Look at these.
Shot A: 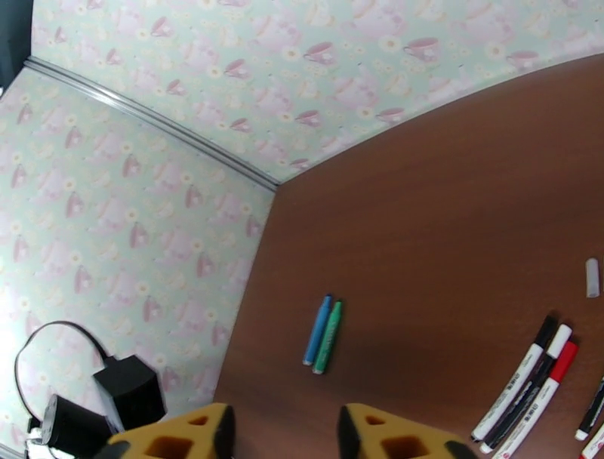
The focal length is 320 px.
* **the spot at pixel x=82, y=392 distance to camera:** 59.0 cm.
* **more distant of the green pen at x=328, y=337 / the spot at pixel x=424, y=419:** The green pen at x=328, y=337.
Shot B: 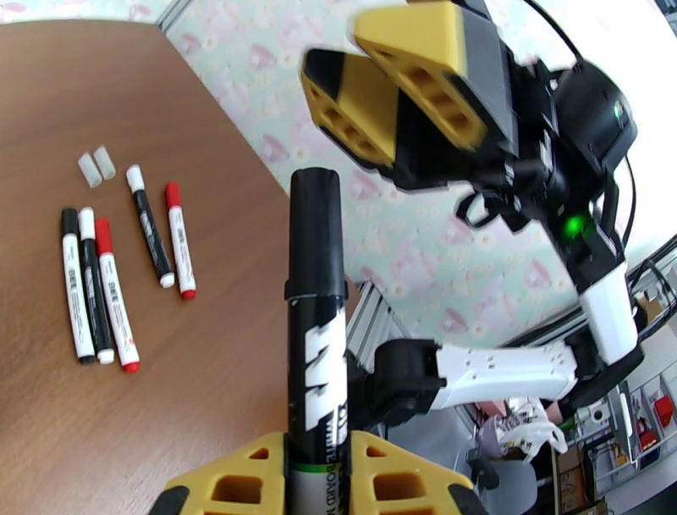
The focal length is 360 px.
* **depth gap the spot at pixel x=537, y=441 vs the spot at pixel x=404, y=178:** 49.6 cm.
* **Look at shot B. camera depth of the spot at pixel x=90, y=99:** 34.0 cm.
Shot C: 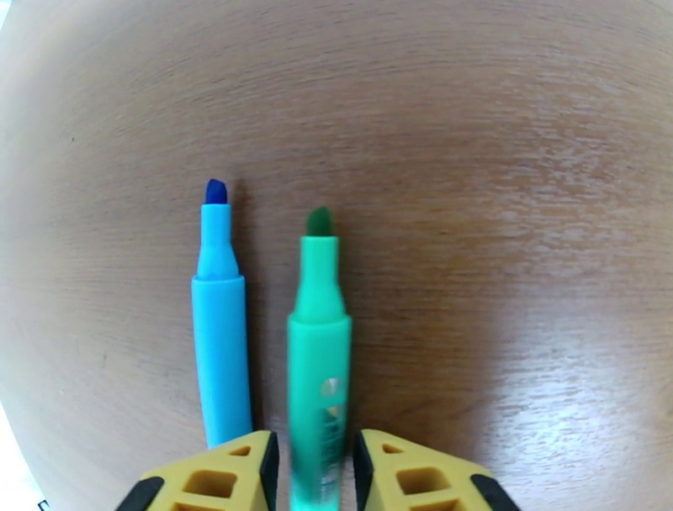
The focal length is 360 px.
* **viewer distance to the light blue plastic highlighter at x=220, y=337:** 8.9 cm.
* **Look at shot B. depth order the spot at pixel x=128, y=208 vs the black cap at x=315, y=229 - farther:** The spot at pixel x=128, y=208.
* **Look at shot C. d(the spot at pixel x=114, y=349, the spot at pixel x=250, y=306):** 7.2 cm.
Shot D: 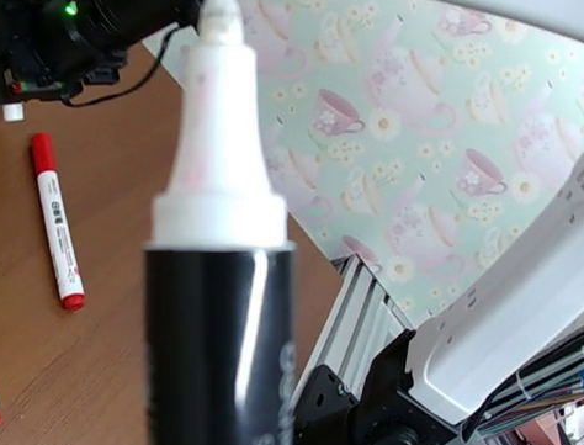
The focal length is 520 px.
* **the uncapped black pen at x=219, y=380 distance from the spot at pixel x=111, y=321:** 32.8 cm.
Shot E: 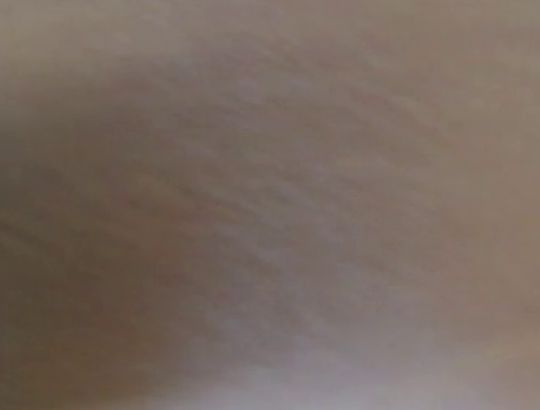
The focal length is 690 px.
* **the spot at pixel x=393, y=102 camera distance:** 22.6 cm.
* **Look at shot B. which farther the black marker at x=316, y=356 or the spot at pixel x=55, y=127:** The spot at pixel x=55, y=127.
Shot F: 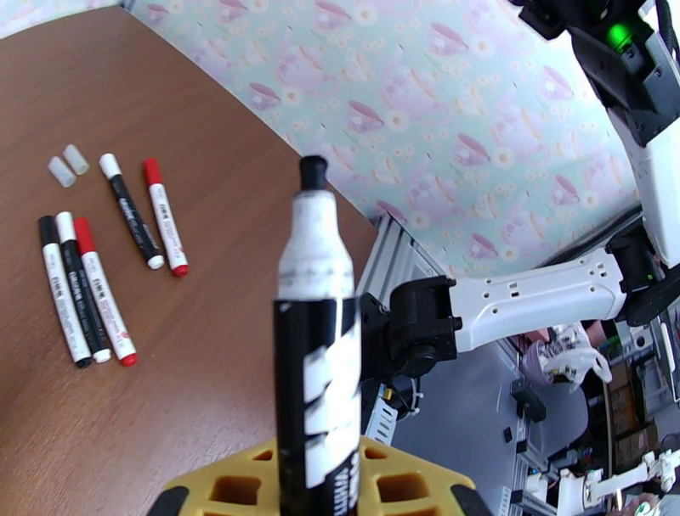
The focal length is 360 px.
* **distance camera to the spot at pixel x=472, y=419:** 52.6 cm.
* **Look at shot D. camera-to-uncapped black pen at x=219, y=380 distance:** 4.6 cm.
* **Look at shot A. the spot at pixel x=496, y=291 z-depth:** 29.6 cm.
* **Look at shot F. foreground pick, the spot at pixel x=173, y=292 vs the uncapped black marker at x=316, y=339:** The uncapped black marker at x=316, y=339.
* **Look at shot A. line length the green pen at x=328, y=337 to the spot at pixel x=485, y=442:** 29.4 cm.
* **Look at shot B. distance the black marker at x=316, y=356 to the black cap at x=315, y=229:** 3.0 cm.
